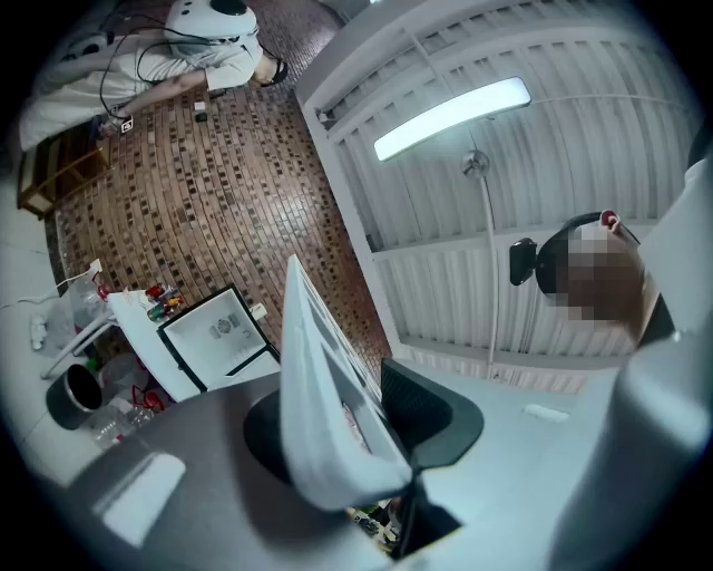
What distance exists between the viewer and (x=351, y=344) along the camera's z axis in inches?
71.49

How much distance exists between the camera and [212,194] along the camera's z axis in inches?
35.00

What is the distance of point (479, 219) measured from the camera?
1.287m

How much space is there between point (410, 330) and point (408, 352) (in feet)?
1.575

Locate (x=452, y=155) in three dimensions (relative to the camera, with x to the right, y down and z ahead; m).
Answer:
(0.822, -1.097, 1.146)

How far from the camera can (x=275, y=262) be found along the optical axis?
125.8 centimetres

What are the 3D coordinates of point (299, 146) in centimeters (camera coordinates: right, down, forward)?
(-57.7, -132.1, 133.7)

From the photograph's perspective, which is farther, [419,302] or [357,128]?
[419,302]

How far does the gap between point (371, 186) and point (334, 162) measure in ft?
1.650

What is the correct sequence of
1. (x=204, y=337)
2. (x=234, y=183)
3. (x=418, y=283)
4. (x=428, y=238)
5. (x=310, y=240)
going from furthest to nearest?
1. (x=418, y=283)
2. (x=428, y=238)
3. (x=310, y=240)
4. (x=234, y=183)
5. (x=204, y=337)

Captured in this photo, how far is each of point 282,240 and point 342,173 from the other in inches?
42.85

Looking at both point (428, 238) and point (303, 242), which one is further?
point (428, 238)

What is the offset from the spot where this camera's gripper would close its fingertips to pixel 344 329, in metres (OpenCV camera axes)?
(-0.151, 0.458, 1.638)

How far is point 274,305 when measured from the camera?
1250mm

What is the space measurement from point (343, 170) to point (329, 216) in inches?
31.62

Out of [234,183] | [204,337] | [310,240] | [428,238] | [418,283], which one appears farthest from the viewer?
[418,283]

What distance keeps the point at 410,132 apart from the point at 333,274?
54.47 inches

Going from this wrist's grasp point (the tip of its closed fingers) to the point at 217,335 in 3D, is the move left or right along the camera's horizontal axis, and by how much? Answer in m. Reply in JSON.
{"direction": "left", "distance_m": 0.876}

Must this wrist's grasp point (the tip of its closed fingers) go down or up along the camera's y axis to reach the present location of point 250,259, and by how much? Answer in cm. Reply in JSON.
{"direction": "up", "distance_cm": 21.8}

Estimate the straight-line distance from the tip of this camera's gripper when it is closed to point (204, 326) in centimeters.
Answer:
117.2

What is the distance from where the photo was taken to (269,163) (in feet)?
3.807

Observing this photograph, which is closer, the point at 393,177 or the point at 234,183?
the point at 234,183

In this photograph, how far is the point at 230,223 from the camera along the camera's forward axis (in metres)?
1.002

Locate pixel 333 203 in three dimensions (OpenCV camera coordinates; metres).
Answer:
(-0.255, -0.811, 1.647)

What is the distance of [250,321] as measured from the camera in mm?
828

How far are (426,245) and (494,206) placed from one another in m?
0.728

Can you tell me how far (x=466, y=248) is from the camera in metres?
1.362
